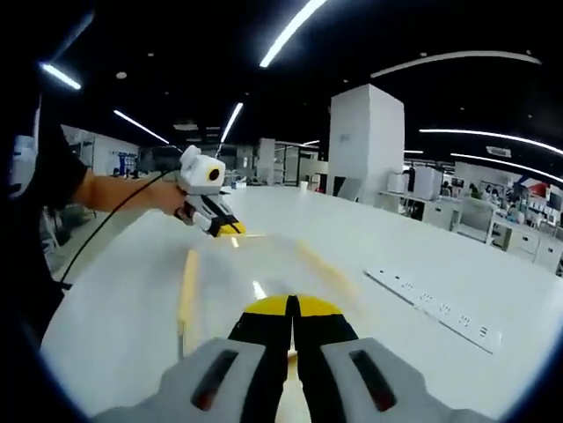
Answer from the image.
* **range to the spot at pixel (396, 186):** 233 cm
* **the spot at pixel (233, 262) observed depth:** 34 cm
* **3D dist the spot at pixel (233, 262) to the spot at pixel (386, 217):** 71 cm
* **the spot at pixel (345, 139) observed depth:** 309 cm
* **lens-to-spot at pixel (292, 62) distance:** 226 cm
